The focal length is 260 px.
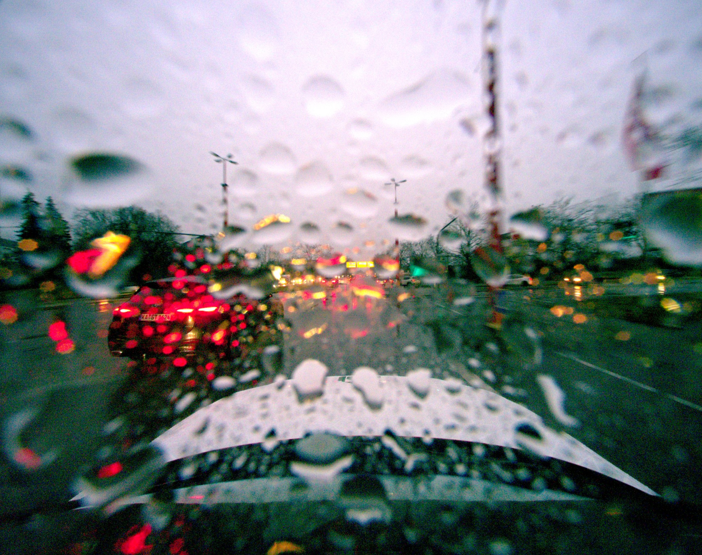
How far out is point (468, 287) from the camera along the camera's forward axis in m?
6.63

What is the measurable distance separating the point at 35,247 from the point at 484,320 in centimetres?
8084

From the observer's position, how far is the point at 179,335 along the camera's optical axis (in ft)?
12.0

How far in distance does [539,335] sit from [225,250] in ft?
78.7

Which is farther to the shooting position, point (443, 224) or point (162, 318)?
point (443, 224)

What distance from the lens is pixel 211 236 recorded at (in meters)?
22.6

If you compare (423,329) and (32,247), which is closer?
(423,329)

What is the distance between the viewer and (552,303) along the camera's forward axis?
492 inches

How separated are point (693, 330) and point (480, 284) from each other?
5689mm

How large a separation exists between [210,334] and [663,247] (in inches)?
729

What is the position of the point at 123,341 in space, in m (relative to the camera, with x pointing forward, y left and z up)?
(3.51, 3.10, -0.87)

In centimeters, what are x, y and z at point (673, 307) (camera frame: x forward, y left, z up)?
(943, -1139, -112)

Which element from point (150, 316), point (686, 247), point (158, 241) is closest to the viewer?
point (150, 316)

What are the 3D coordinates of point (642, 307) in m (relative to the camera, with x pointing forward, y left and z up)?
(9.87, -10.76, -1.17)

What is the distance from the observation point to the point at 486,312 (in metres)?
6.32

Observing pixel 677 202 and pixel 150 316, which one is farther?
pixel 677 202

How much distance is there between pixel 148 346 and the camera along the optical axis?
3.52 metres

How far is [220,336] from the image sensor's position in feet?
14.5

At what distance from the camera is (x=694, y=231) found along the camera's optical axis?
1109 cm

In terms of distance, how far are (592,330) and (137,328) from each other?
9.81 m

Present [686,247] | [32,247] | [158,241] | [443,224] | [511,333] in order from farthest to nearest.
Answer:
[32,247]
[158,241]
[443,224]
[686,247]
[511,333]

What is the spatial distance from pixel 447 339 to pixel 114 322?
6338mm

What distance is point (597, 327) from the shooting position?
24.0 feet
